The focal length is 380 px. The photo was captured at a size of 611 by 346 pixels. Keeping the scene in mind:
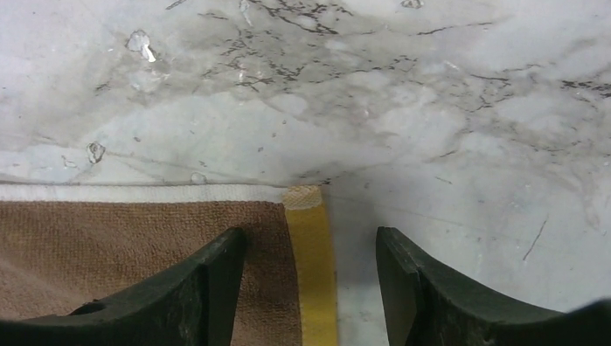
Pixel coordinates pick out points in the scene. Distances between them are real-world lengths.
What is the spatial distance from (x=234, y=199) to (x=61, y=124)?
0.072 m

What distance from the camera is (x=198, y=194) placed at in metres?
0.152

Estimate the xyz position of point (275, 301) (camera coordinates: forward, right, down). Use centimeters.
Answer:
(16.0, -1.3, 5.5)

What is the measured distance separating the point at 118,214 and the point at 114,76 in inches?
2.14

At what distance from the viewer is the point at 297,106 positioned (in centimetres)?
14.2

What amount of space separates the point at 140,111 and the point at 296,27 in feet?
0.218

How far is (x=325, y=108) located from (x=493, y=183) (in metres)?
0.070

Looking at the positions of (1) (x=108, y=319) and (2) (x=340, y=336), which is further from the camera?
(2) (x=340, y=336)

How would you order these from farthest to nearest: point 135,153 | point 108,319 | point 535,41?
point 135,153 → point 535,41 → point 108,319

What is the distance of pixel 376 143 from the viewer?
0.142 m

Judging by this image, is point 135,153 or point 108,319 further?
point 135,153

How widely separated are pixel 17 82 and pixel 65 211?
0.052 meters

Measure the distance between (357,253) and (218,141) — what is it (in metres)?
0.071

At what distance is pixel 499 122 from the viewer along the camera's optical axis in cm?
13.6

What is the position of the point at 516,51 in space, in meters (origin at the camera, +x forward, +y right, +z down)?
(0.131, 0.075, -0.043)

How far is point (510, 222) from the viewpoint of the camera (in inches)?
5.66

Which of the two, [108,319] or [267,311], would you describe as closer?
[108,319]

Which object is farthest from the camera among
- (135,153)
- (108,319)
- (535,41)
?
(135,153)

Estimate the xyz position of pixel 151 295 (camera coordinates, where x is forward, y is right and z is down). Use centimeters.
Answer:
(8.2, -3.3, 2.6)

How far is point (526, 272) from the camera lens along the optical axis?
5.81 inches

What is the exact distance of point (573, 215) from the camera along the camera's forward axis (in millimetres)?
141

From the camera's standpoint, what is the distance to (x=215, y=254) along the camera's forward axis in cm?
11.1

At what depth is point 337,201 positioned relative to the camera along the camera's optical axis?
14.8 cm
